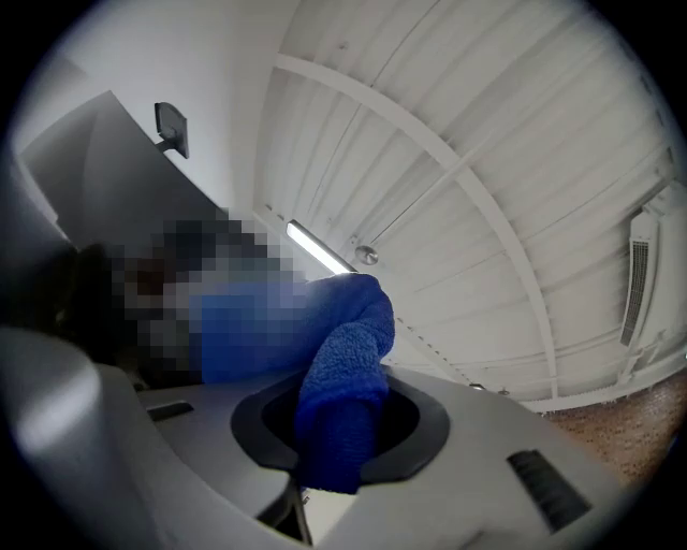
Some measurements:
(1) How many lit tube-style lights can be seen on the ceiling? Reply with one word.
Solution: One
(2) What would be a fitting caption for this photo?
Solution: A fisheye view looks up past a fuzzy blue object in a grey and black holder toward a ribbed ceiling.
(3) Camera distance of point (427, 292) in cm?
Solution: 170 centimetres from the camera.
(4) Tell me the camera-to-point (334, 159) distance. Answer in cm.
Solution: Depth: 122 centimetres.
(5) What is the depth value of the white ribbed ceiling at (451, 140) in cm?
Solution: Depth: 75 centimetres.
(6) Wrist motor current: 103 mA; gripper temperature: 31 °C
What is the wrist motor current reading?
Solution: The wrist motor current reads 103 mA.
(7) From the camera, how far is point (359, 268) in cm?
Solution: 202 centimetres or so.
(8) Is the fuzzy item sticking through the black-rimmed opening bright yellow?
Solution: No, the fuzzy item in the black-rimmed opening is blue.
